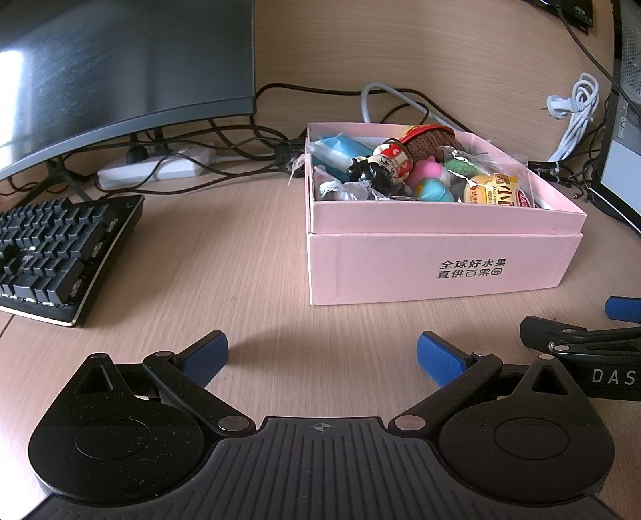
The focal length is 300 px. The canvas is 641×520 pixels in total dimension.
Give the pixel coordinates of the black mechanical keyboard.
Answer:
[60,248]

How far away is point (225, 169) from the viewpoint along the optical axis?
37.5 centimetres

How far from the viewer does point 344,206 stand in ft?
0.484

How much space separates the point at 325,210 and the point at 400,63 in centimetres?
32.7

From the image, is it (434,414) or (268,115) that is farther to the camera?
(268,115)

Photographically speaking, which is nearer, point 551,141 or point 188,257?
point 188,257

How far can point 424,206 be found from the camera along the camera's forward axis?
14.8 centimetres

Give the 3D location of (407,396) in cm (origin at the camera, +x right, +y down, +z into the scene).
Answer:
(4.5, 6.8, 13.9)

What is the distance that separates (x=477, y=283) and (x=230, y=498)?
0.190 metres

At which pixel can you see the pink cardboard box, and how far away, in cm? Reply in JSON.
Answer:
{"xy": [436, 264], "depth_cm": 16.9}

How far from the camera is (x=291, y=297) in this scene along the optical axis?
19.7 centimetres

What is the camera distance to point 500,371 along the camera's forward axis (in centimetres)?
8.2

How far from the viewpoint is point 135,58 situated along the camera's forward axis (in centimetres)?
21.1

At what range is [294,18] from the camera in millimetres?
294

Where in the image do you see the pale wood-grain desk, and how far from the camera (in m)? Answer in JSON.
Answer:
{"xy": [224, 280], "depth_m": 0.211}

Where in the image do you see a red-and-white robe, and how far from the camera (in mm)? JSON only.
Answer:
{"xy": [399, 155], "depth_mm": 204}

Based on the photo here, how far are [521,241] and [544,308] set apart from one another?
63 mm

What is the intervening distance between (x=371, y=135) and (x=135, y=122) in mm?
257

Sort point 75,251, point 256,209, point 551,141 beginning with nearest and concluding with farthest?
point 75,251 < point 256,209 < point 551,141

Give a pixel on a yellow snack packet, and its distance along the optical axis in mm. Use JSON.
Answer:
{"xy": [496, 192], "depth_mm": 185}

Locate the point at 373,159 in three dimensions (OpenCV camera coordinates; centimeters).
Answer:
(3.8, -7.3, 19.8)

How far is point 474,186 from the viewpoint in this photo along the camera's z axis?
0.199 m
